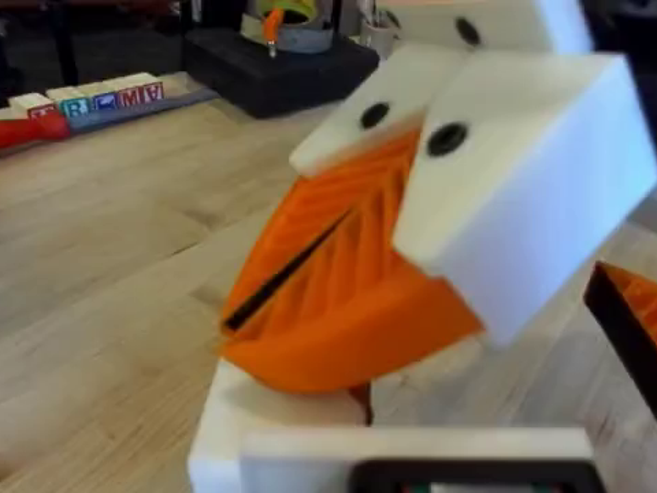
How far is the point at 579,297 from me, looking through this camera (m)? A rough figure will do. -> approx. 0.44 meters
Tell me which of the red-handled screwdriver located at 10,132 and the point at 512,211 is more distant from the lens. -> the red-handled screwdriver located at 10,132
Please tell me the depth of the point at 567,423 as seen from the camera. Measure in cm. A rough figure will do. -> approx. 33 centimeters
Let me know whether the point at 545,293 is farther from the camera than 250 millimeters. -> no
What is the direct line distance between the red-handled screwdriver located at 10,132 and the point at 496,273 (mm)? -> approx. 524 millimeters
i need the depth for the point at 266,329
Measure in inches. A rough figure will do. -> approx. 5 inches
